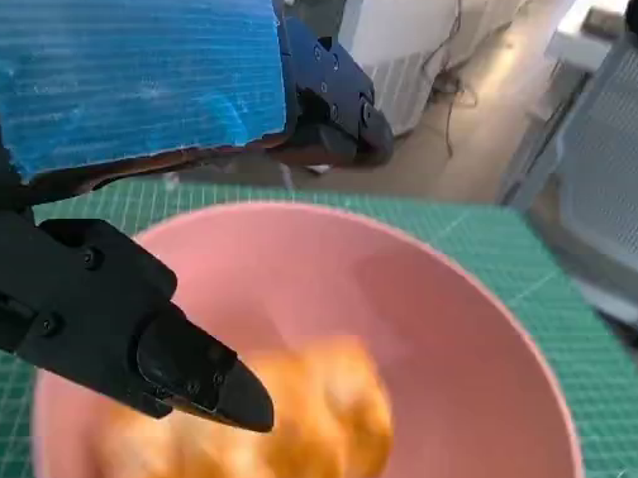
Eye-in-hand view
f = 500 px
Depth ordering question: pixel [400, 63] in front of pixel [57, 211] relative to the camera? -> No.
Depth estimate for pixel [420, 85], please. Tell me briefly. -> It's about 1804 mm away.
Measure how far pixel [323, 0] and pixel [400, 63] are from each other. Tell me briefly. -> Somewhere around 461 mm.
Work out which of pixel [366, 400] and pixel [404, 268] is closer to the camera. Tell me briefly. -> It's pixel [366, 400].
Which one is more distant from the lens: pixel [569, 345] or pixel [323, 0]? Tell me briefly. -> It's pixel [323, 0].
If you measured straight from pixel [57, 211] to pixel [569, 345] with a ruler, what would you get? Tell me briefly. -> Looks like 381 mm.
